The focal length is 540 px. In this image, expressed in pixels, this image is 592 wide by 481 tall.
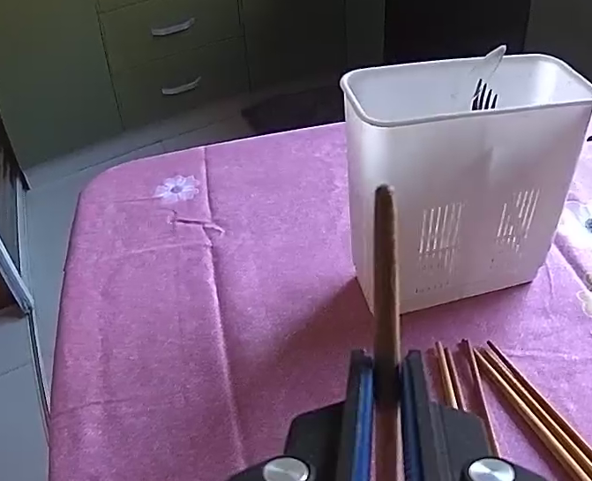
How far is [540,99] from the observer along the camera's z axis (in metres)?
0.317

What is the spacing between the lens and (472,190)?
29.6 cm

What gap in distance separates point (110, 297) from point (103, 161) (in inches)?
62.46

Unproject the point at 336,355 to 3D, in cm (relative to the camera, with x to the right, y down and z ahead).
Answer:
(2.5, 7.5, 34.9)

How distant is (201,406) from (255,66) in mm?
1738

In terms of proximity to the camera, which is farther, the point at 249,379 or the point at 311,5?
the point at 311,5

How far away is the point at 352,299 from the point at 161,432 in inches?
6.33

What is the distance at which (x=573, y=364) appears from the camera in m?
0.320

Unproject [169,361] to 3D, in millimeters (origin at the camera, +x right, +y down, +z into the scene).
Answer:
(-87, 81, 357)

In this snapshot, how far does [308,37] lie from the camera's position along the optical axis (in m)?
1.907

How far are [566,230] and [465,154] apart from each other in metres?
0.194

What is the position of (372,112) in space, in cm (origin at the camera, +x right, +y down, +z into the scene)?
(4.4, -7.5, 31.1)

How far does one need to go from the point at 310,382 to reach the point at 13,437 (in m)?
1.077

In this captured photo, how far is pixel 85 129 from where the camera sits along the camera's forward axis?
1.768 m

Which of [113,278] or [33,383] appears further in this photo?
[33,383]

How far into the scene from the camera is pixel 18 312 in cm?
136.9

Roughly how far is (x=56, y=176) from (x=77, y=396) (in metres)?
1.672

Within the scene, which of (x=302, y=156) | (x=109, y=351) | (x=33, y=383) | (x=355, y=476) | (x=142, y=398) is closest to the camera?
(x=355, y=476)

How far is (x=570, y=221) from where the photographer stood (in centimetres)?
41.9

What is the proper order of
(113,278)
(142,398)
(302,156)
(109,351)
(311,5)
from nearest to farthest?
(142,398) → (109,351) → (113,278) → (302,156) → (311,5)

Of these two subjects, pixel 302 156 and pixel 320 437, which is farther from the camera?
pixel 302 156

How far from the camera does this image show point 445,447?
8.7 cm

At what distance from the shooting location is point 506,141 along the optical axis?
0.902ft
